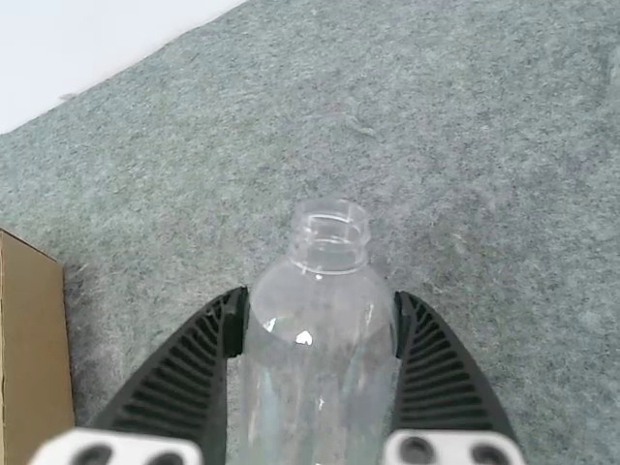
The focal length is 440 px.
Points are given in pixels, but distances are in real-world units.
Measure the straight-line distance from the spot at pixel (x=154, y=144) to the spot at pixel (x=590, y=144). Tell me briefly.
Best guess: 11.7 inches.

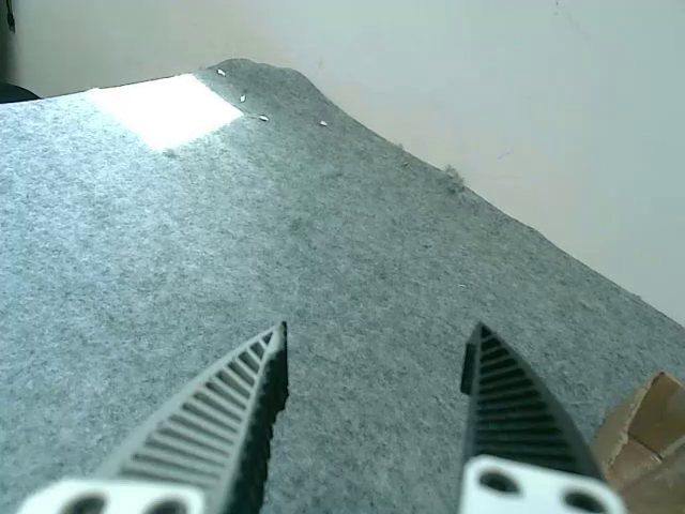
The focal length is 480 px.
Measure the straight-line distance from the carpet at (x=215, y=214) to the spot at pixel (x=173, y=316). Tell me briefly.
Best guess: 3.9 inches.

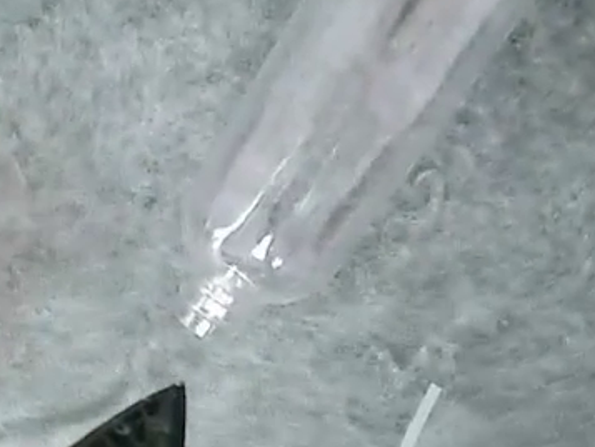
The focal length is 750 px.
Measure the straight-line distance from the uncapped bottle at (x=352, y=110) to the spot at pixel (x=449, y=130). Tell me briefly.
Best guess: 1.0 inches.

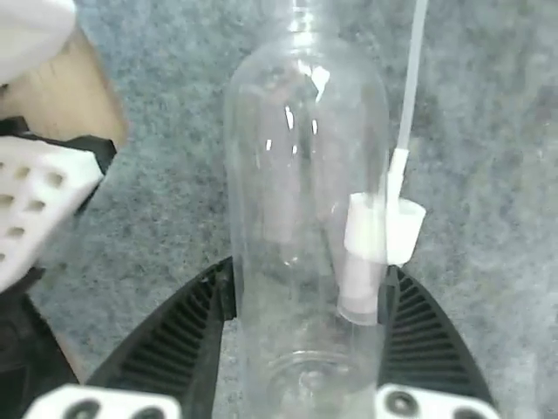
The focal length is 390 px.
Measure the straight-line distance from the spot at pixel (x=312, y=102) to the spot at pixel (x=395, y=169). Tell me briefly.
Best guess: 1.4 inches.

